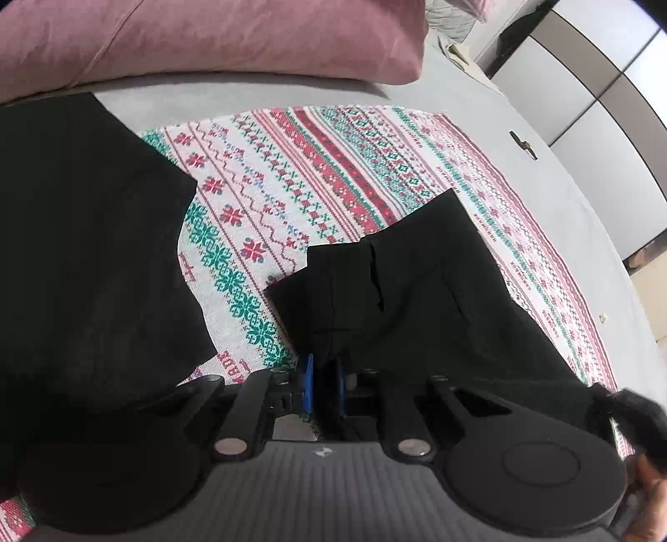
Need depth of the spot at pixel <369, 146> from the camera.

29.2 cm

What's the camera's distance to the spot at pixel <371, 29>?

24.8 cm

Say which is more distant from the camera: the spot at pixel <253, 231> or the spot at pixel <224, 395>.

The spot at pixel <253, 231>

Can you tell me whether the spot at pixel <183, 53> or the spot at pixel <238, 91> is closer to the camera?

The spot at pixel <183, 53>

